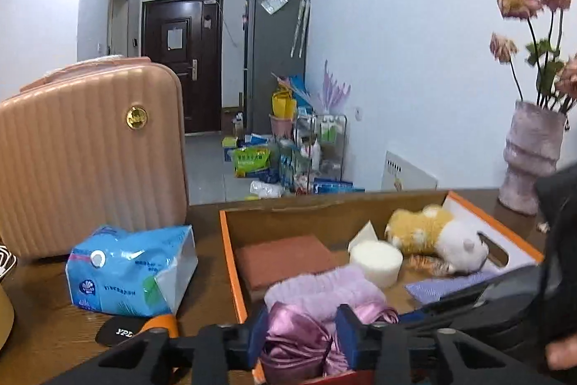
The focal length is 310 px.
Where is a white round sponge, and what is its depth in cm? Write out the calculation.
Position in the image: (379, 258)
Endpoints: (356, 245), (397, 275)
Size in pixels = √((397 - 356)² + (275 - 245)²) = 51 px
Real size ≈ 5.8 cm
Depth = focal length × real size / size in pixels = 310 × 5.8 / 51 = 35.3 cm
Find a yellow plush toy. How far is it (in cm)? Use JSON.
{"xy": [432, 230], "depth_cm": 36.7}
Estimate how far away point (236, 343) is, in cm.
9.7
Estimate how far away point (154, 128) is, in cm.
30.1
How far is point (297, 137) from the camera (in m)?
2.191
